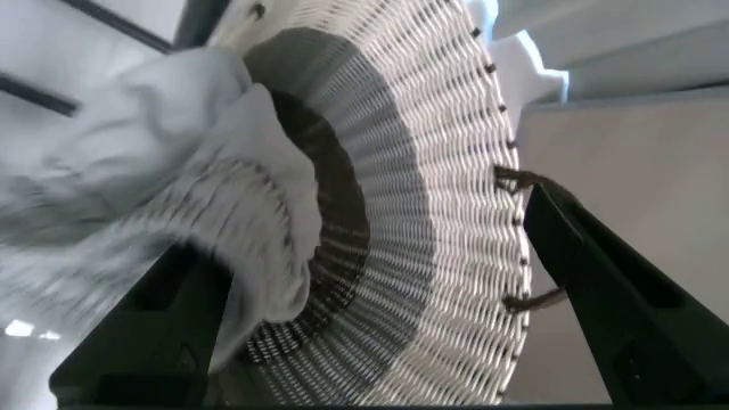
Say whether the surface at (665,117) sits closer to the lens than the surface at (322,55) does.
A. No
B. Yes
A
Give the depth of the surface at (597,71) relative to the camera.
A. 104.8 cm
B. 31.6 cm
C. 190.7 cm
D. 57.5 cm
A
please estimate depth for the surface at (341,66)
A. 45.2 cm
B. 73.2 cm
A
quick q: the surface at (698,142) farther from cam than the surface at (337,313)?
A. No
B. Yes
B
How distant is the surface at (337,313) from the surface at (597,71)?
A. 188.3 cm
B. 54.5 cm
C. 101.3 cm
C
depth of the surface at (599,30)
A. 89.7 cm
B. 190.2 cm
A
